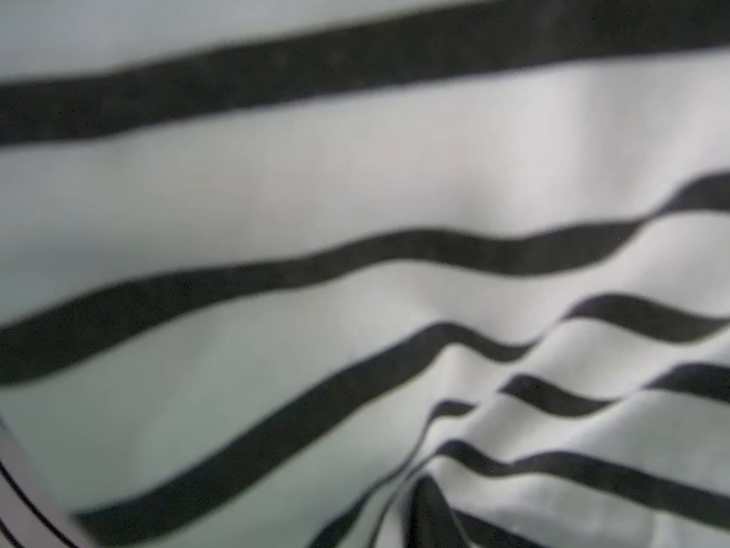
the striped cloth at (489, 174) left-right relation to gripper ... right
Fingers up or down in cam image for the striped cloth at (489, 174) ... up
